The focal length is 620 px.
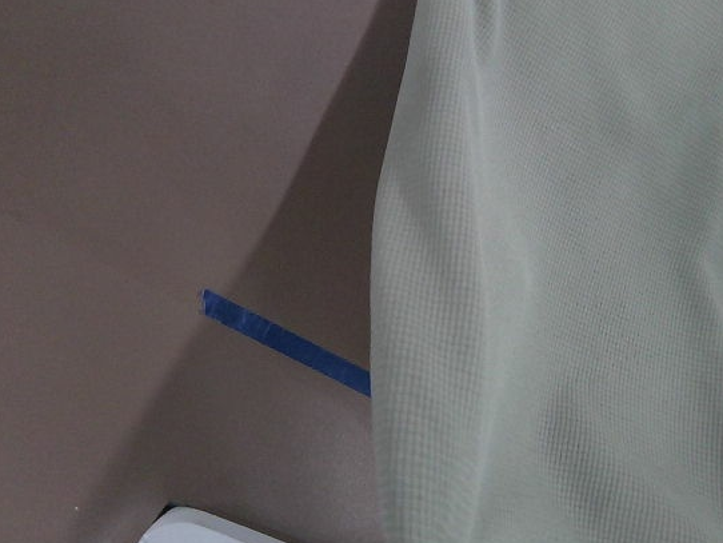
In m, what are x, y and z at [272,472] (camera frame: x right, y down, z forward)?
(-0.038, 0.087, 0.268)

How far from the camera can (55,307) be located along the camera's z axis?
24.6 cm

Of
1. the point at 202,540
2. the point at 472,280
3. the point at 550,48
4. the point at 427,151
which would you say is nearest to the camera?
the point at 472,280

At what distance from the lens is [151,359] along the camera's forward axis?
0.836ft

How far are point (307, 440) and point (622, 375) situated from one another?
140 millimetres

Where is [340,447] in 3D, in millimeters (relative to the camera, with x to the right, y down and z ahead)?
(-9, 77, 272)

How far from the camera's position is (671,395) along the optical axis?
10.56 inches

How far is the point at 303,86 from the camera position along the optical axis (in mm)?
256

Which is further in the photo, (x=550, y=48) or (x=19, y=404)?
(x=550, y=48)

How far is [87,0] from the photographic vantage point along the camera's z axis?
0.237 m

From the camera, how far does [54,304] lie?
0.246 meters

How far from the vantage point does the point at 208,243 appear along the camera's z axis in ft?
0.836

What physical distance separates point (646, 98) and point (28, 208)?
0.266m

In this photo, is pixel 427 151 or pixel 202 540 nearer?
pixel 427 151

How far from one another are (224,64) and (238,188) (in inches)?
1.93

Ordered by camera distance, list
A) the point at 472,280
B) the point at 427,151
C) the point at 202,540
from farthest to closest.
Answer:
1. the point at 202,540
2. the point at 427,151
3. the point at 472,280

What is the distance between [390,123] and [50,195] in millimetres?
138

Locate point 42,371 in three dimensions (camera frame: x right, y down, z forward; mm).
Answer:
(-126, 40, 248)

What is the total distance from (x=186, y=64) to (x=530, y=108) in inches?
5.68

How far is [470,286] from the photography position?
0.180 metres

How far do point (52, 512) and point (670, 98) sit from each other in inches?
12.70

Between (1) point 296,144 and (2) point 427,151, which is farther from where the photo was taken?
(1) point 296,144

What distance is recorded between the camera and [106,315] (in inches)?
9.85
